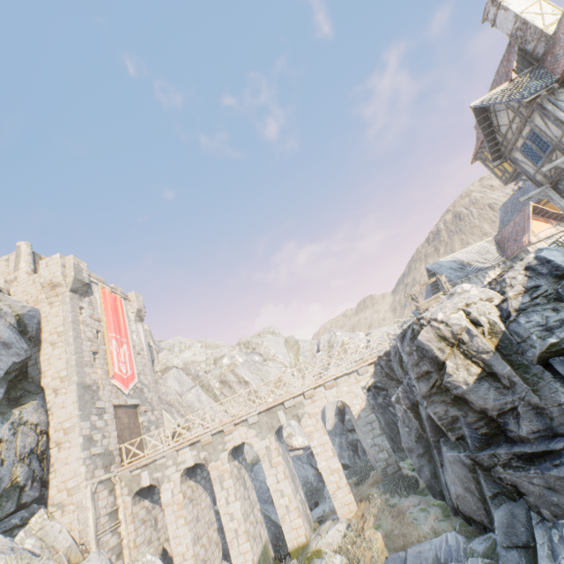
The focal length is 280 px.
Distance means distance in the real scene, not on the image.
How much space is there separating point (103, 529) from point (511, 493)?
18324 mm

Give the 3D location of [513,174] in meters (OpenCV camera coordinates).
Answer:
(15.77, -7.30, 19.22)

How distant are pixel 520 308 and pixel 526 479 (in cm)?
470

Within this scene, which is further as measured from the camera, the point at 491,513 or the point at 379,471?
the point at 379,471

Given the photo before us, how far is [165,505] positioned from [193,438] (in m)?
3.61

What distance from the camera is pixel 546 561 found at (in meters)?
7.08

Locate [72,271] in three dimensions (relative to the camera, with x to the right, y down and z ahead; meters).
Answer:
(-14.89, -0.72, 20.06)

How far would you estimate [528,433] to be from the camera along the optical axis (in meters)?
7.77

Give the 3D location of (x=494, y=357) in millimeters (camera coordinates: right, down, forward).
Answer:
(6309, 2234, 8359)

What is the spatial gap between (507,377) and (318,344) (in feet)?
121

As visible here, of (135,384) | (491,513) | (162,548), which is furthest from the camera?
(135,384)

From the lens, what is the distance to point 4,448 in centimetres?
1231

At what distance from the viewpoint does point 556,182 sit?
48.2 feet

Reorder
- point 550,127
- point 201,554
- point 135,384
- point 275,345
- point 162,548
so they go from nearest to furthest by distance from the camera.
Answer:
point 550,127 → point 201,554 → point 162,548 → point 135,384 → point 275,345

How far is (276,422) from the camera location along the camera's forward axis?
16984 millimetres

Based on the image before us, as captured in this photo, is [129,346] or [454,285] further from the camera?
[454,285]

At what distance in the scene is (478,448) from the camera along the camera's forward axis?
29.9 ft

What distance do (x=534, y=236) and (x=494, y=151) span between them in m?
11.6

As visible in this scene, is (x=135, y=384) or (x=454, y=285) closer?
(x=135, y=384)

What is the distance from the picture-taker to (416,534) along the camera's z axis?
10766 mm

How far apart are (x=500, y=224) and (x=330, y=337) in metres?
24.9

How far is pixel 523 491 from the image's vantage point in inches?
312

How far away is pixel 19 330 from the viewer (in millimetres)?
16875
